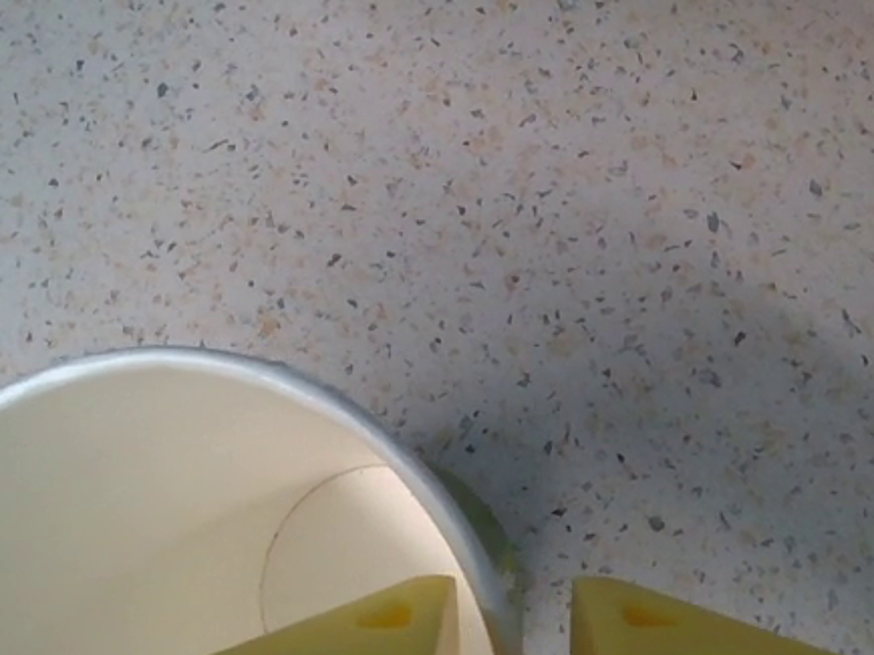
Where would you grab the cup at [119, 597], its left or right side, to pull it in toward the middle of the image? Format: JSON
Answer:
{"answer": "right"}
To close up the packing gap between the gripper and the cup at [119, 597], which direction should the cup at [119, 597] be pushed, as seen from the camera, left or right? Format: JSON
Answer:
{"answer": "right"}
